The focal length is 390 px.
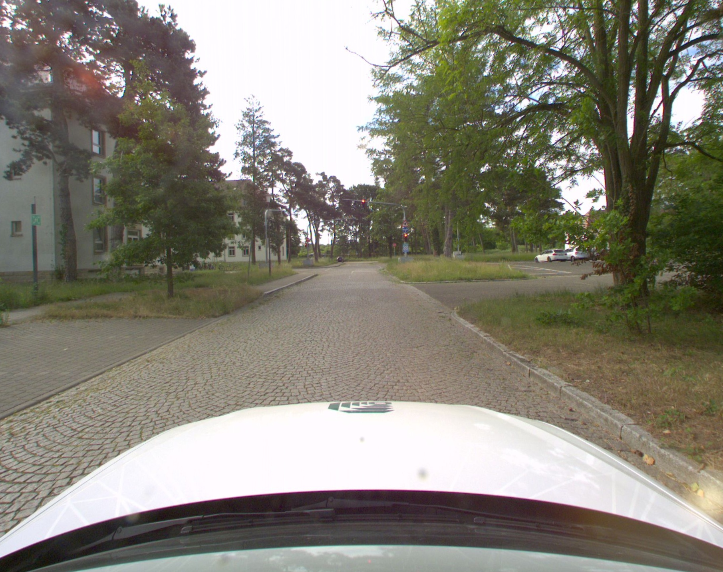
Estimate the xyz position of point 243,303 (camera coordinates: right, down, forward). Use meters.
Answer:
(-3.91, 0.52, 12.79)

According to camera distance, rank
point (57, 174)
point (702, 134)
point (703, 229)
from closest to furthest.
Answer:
point (703, 229) → point (702, 134) → point (57, 174)

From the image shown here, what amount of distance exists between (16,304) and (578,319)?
16309mm

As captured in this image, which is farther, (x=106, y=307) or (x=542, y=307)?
(x=106, y=307)

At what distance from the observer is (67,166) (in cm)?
1645

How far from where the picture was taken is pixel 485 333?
7.07 meters

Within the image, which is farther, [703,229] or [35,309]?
[35,309]

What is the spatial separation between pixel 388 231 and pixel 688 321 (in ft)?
202

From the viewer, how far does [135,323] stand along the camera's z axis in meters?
10.1

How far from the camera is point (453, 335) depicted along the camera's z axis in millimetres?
7463

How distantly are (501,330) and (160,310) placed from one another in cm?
948

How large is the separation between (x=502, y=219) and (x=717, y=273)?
32.7 m

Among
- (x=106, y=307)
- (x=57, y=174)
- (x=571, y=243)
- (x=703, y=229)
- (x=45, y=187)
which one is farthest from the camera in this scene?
(x=45, y=187)

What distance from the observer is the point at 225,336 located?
7.74 m

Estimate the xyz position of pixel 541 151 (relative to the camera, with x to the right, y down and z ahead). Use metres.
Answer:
(3.47, -2.58, 7.35)

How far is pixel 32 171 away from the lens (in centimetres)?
2281

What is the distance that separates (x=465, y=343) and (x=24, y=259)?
1098 inches

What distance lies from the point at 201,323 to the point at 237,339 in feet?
10.2

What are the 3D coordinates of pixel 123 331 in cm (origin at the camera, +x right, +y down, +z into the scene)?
(-553, 101, 900)

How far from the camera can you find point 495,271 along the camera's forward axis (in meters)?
21.4

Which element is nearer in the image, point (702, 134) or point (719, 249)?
point (719, 249)

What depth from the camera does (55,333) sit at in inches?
343

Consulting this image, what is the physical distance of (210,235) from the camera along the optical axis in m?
14.8
